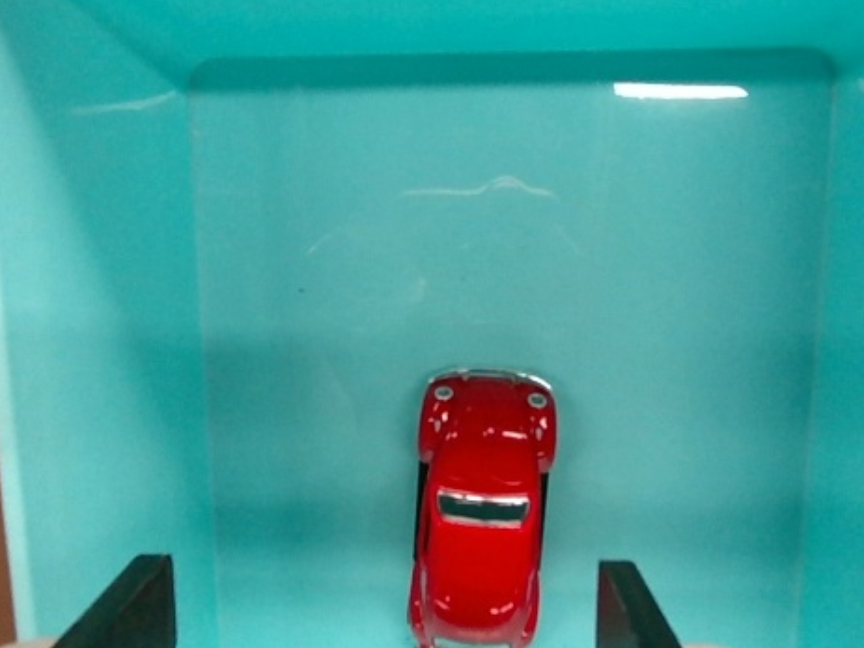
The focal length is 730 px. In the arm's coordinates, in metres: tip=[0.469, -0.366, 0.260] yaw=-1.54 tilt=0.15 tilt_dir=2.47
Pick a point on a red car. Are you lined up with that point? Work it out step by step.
Red car: pixel (484, 518)
Spot straight below the gripper: (428, 434)
Offset right in the picture ≈ 0.019 m
Offset up in the picture ≈ -0.019 m
Picture right, in the arm's axes = (cos(yaw), sin(yaw)) = (cos(-1.54), sin(-1.54)) = (0.031, -1.000)
Picture up, in the arm's axes = (-sin(yaw), cos(yaw)) = (1.000, 0.031)
Move = offset right × picture right + offset up × picture up = 0.019 × (0.031, -1.000) + (-0.019) × (1.000, 0.031) = (-0.018, -0.020) m
Goal = tip + move = (0.469, -0.366) + (-0.018, -0.020) = (0.451, -0.386) m
Distance to move = √((-0.018)² + (-0.020)²) = 0.027 m
Lined up (within 0.02 m)? 0.027 ≥ 0.02, so no
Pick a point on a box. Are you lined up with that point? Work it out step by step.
Box: pixel (92, 350)
Spot straight below the gripper: (428, 434)
Offset right in the picture ≈ -0.094 m
Offset up in the picture ≈ 0.038 m
Picture right, in the arm's axes = (cos(yaw), sin(yaw)) = (cos(-1.54), sin(-1.54)) = (0.031, -1.000)
Picture up, in the arm's axes = (-sin(yaw), cos(yaw)) = (1.000, 0.031)
Move = offset right × picture right + offset up × picture up = -0.094 × (0.031, -1.000) + 0.038 × (1.000, 0.031) = (0.035, 0.095) m
Goal = tip + move = (0.469, -0.366) + (0.035, 0.095) = (0.504, -0.271) m
Distance to move = √(0.035² + 0.095²) = 0.101 m
Lined up (within 0.02 m)? 0.101 ≥ 0.02, so no
